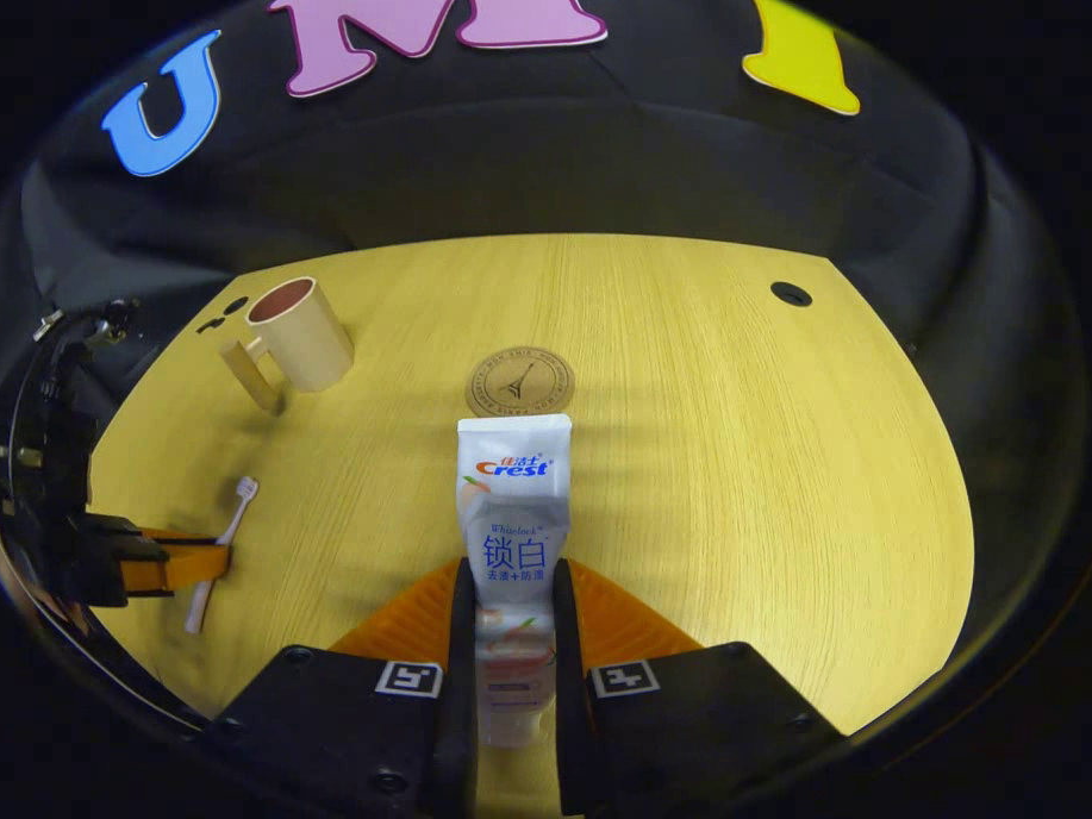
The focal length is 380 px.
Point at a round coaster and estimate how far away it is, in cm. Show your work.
Location: (523, 376)
Opposite edges: (468, 381), (573, 381)
Size in the image = 573 - 468 = 105 px
Actual size ≈ 8.9 cm
Depth = focal length · actual size / size in the image = 380 · 8.9 / 105 = 32.2 cm
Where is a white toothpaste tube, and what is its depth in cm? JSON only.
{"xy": [512, 448], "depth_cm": 13.9}
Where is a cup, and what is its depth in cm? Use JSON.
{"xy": [300, 335], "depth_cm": 30.1}
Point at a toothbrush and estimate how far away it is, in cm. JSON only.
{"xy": [248, 487], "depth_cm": 26.5}
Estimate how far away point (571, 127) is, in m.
0.328
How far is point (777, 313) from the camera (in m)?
0.343
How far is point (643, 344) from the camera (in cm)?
33.5
